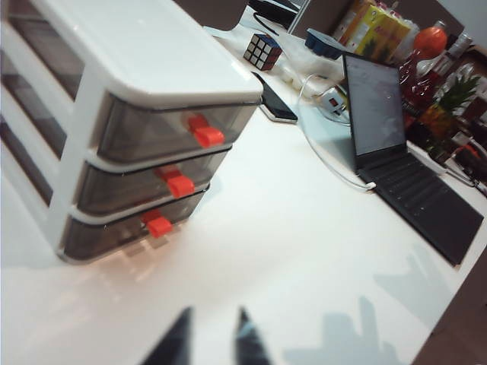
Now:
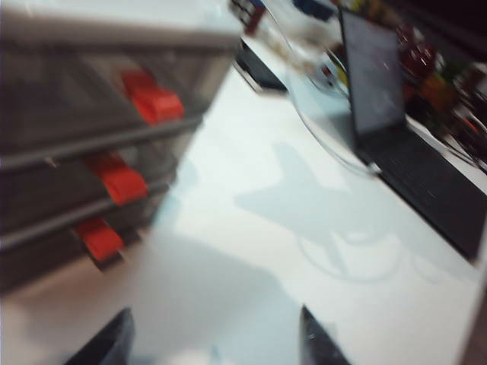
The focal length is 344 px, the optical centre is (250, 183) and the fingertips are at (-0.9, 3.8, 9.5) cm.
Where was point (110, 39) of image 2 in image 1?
[187, 102]
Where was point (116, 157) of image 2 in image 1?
[175, 168]
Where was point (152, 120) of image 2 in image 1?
[205, 145]
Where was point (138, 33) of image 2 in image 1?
[202, 98]
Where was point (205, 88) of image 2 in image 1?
[236, 125]
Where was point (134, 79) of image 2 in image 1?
[195, 122]
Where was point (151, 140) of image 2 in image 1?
[195, 159]
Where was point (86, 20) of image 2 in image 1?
[176, 94]
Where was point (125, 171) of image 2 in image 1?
[181, 177]
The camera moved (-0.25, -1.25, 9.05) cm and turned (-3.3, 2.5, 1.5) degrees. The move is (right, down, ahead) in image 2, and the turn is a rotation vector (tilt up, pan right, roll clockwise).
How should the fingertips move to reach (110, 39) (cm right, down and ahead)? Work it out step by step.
Match in image 1: (187, 102)
Lens distortion: small
Corrected for the turn = (187, 102) rotated by (3.3, -2.5, -1.5) degrees = (168, 82)
Parallax in x = 168 - 110 = 58 px
Pixels from centre = 168 - 250 = -82 px
Depth = (focal length * move right - pixels from centre * move ahead) / parallax = (344 * (-0.25) - (-82) * 9.05) / 58 = (-86 - (-742.1)) / 58 = 656.1 / 58 = 11.3 cm
Right of the camera = (x - centre x) * depth / focal length = (110 - 250) * 11.3 / 344 = -4.6 cm
Down from the camera = (y - centre y) * depth / focal length = (39 - 183) * 11.3 / 344 = -4.7 cm
Offset = (right, down, depth) - fingertips = (-4.6, -4.7, 11.3) - (-0.9, 3.8, 9.5) = (-3.7, -8.5, 1.8) cm
Between the fingers? no
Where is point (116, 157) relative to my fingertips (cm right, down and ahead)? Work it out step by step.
Match in image 1: (175, 168)
Lens distortion: small
Corrected for the turn = (175, 168) rotated by (3.3, -2.5, -1.5) degrees = (158, 150)
Parallax in x = 158 - 116 = 42 px
Pixels from centre = 158 - 250 = -92 px
Depth = (focal length * move right - pixels from centre * move ahead) / parallax = (344 * (-0.25) - (-92) * 9.05) / 42 = (-86 - (-832.6)) / 42 = 746.6 / 42 = 17.8 cm
Right of the camera = (x - centre x) * depth / focal length = (116 - 250) * 17.8 / 344 = -6.9 cm
Down from the camera = (y - centre y) * depth / focal length = (157 - 183) * 17.8 / 344 = -1.3 cm
Offset = (right, down, depth) - fingertips = (-6.9, -1.3, 17.8) - (-0.9, 3.8, 9.5) = (-6.0, -5.1, 8.3) cm
Between the fingers? no
